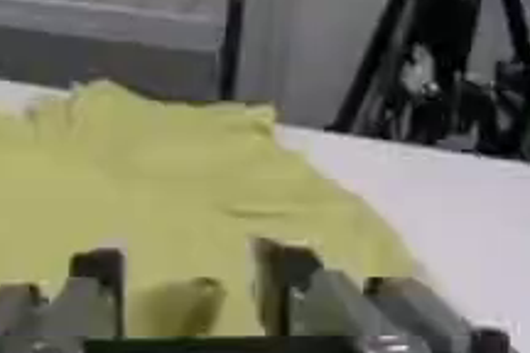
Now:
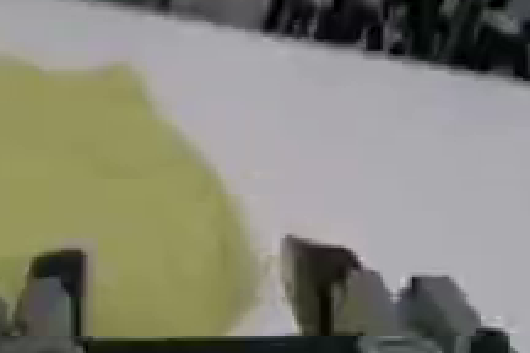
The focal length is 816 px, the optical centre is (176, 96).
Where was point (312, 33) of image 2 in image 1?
[405, 127]
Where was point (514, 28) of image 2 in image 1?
out of view
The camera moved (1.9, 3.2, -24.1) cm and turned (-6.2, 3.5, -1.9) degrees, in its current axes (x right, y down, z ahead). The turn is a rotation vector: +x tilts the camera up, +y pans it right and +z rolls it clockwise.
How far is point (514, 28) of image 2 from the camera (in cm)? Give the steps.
In image 1: out of view, so can't triangulate
Depth ≈ 134.9 cm
